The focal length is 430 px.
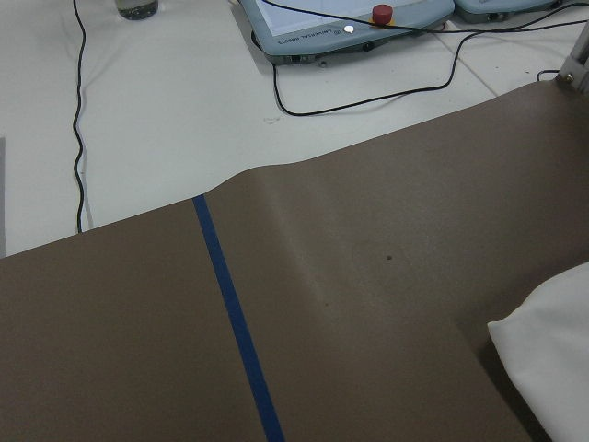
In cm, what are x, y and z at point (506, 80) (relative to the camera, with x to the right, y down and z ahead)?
(29.0, -19.6, 58.5)

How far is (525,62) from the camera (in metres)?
0.605

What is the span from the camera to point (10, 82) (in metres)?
0.643

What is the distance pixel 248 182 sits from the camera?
365mm

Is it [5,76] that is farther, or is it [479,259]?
[5,76]

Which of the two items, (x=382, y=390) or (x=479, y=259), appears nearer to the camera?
(x=382, y=390)

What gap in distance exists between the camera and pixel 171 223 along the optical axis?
0.351 m

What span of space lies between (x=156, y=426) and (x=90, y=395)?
0.051 m

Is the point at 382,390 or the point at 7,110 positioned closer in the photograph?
the point at 382,390

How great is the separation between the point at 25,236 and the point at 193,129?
0.235 meters

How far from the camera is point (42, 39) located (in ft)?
2.311

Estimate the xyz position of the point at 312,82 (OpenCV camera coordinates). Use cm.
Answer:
(2.5, -19.9, 60.3)

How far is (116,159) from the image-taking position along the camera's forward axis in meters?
0.541

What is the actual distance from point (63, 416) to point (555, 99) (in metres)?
0.482

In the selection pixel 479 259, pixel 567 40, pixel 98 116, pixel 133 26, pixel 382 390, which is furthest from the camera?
pixel 133 26

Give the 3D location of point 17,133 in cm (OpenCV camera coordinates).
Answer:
(-37.6, -12.3, 57.9)

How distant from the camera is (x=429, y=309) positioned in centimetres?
29.6

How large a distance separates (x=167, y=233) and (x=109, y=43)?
0.492 m

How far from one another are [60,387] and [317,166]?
9.99 inches

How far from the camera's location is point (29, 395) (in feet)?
0.916

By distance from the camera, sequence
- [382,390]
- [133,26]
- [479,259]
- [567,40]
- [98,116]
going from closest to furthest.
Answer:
[382,390] < [479,259] < [98,116] < [567,40] < [133,26]

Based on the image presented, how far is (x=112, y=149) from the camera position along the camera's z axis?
0.550 m

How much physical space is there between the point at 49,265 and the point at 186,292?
116 mm
